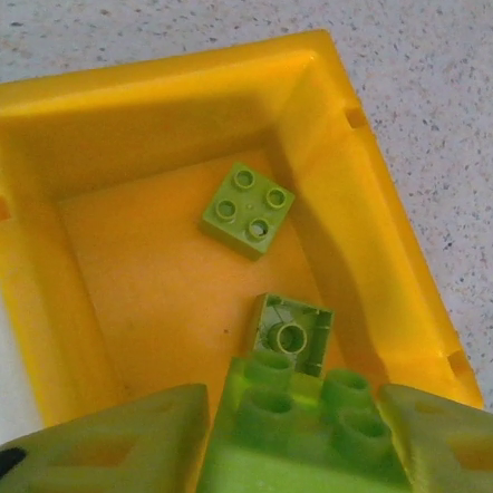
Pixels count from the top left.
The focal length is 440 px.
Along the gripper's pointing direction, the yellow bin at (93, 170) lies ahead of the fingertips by 9.5 cm.
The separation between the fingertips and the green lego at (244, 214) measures 10.8 cm.
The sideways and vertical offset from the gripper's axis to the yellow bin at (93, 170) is 7.8 cm to the left and 2.3 cm up.
